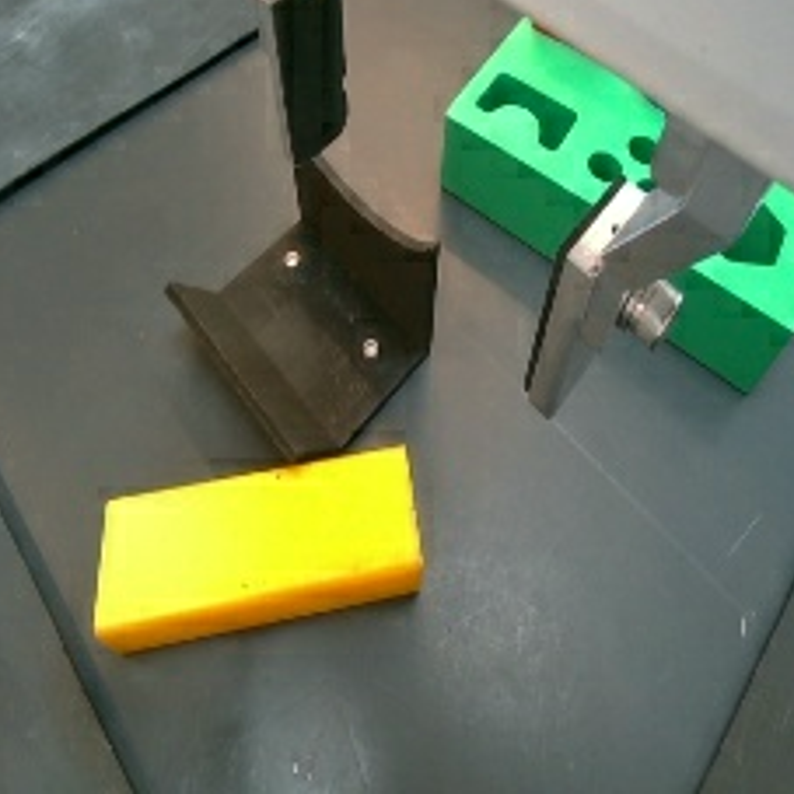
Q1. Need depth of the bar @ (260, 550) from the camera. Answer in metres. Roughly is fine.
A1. 0.26 metres or so.

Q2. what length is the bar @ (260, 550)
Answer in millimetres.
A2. 150 millimetres, roughly.

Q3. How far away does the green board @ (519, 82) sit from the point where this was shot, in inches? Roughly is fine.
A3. Looks like 15 inches.

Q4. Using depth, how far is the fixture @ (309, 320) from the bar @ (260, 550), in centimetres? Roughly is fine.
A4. Around 12 centimetres.

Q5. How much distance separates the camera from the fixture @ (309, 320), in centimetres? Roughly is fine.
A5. The camera is 35 centimetres from the fixture @ (309, 320).

